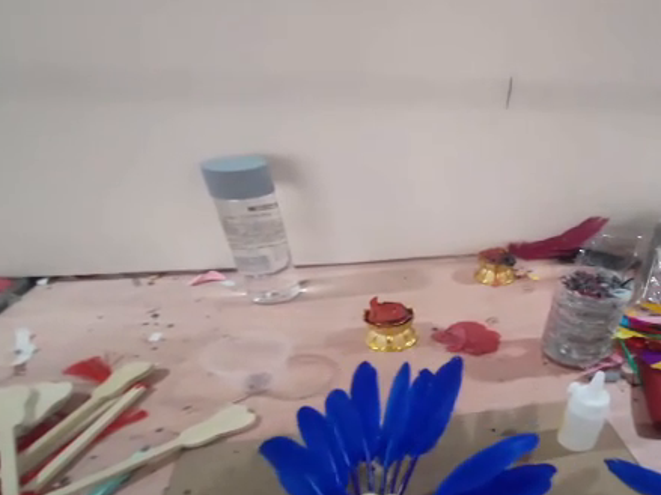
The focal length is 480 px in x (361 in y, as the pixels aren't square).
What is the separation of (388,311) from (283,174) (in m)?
0.25

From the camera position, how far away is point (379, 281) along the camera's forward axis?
1.999ft

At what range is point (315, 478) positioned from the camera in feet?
0.91

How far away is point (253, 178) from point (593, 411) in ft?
1.30

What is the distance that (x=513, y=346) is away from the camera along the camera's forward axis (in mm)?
443

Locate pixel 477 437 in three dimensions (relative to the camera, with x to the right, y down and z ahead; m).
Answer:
(0.107, 0.192, 0.341)

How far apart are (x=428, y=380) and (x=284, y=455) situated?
102 mm

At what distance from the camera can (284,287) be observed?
1.944 ft

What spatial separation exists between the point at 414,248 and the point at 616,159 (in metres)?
0.30

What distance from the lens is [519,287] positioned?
1.821 ft

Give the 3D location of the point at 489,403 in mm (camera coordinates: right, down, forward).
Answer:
(129, 176, 378)

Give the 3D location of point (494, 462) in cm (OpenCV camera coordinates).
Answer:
(9.2, 16.7, 25.7)

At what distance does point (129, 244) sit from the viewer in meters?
0.67

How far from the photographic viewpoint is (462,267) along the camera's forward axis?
62.3 cm

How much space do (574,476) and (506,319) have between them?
22.9 cm

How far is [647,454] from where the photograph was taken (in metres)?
0.30

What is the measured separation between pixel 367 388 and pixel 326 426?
0.04 meters

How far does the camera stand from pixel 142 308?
605 millimetres
